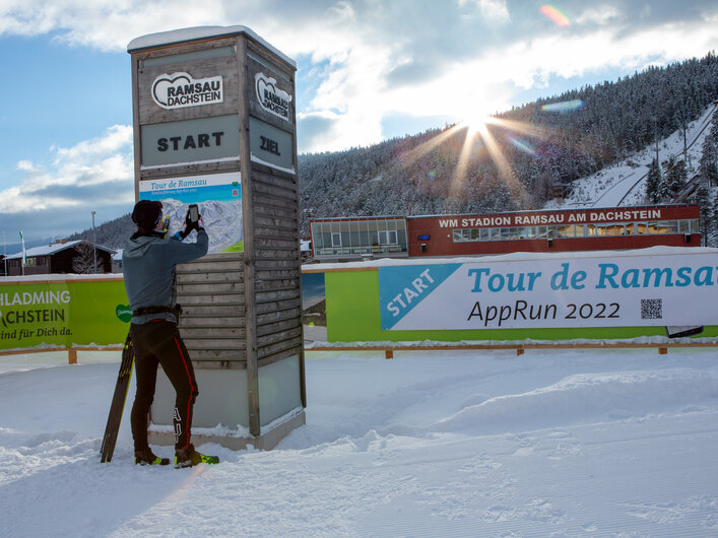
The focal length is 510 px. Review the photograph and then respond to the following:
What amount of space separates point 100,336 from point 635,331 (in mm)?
10081

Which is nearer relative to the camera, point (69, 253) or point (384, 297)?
point (384, 297)

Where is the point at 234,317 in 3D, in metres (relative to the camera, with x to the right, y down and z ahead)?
(-1.22, 0.47, 5.01)

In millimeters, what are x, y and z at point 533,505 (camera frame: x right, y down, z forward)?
(974, 1319, 2879)

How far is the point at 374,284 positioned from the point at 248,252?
506 centimetres

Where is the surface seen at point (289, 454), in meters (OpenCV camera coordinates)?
(-0.57, 1.52, 4.22)

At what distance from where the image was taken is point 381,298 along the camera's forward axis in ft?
31.8

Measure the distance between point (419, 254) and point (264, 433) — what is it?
149ft

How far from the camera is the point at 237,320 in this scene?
5.00 m

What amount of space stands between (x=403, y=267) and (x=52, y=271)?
233 ft

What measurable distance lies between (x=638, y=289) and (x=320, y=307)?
5689 mm

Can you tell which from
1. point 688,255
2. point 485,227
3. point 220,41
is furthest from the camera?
point 485,227

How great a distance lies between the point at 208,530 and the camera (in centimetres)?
284

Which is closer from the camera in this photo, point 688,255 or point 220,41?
point 220,41

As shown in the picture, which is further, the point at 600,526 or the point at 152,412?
the point at 152,412

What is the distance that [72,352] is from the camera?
34.2 ft

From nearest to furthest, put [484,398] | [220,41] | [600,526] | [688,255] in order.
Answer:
1. [600,526]
2. [220,41]
3. [484,398]
4. [688,255]

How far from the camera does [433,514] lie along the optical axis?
2.86 metres

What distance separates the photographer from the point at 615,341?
8905mm

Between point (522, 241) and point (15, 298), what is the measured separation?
44814mm

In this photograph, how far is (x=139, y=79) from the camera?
17.3 feet

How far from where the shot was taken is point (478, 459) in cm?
368

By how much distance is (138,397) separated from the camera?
13.6 ft
